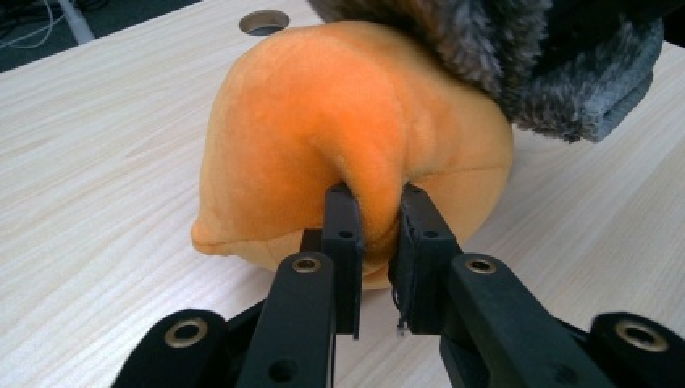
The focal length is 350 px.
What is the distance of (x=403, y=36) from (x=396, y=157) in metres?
0.055

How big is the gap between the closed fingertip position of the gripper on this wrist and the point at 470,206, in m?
0.033

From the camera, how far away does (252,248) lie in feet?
0.394

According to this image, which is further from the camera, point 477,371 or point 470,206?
point 470,206

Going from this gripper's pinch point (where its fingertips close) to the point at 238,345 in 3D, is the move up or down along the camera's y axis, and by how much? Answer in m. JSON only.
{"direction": "down", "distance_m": 0.020}

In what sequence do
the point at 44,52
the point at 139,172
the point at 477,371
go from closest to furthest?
the point at 477,371 < the point at 139,172 < the point at 44,52

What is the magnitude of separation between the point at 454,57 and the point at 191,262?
0.167 metres

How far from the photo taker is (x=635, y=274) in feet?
0.613

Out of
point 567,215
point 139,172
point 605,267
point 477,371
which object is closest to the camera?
point 477,371

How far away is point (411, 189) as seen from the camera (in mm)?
96

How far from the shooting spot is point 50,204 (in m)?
0.218

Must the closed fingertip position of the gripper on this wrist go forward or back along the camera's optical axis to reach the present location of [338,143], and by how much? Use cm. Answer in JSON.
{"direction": "back", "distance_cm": 2.7}

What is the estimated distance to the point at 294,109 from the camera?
91 millimetres

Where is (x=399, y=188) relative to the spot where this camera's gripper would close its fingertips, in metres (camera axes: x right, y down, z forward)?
(0.005, -0.009, -0.025)

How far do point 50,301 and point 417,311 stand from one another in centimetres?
20.1

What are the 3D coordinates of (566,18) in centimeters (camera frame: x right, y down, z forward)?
(6.7, -5.3, 10.4)

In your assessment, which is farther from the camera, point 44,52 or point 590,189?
point 44,52

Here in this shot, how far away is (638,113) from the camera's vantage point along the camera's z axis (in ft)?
0.855

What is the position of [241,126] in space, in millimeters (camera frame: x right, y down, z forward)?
(-28, -18, 96)

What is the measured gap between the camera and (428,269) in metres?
0.075

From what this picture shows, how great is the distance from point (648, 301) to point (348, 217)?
0.622 ft

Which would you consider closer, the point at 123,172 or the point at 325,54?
the point at 325,54

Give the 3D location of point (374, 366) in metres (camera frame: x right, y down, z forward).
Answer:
(0.014, 0.080, 0.162)

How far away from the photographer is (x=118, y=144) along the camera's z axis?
24.9 centimetres

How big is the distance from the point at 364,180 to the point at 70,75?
336 mm

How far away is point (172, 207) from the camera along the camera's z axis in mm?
216

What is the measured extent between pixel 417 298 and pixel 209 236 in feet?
0.284
